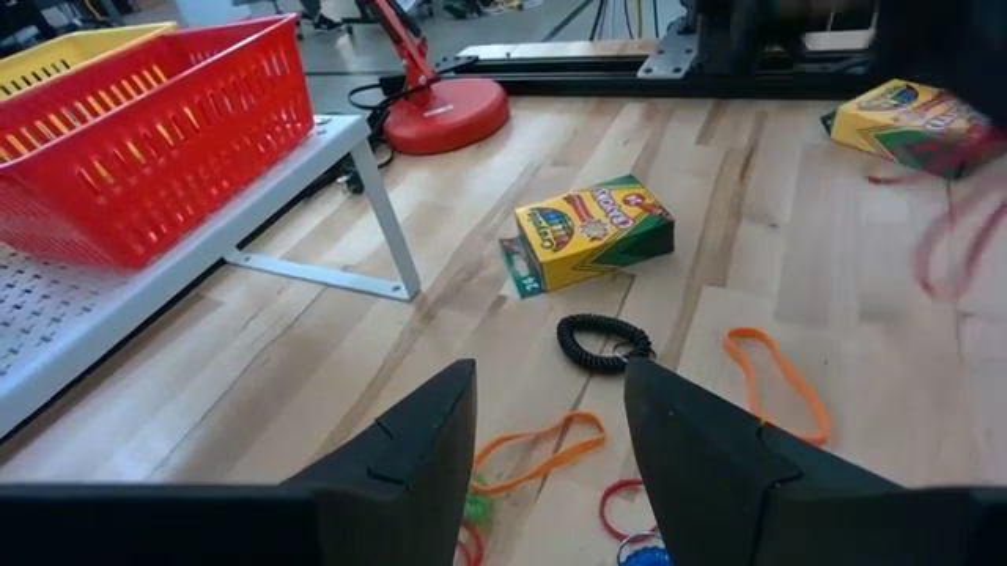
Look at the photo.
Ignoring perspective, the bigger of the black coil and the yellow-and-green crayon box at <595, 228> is the yellow-and-green crayon box.
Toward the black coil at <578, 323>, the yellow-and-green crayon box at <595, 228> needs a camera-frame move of 0.6in left, 2.5in down and 1.3in back.
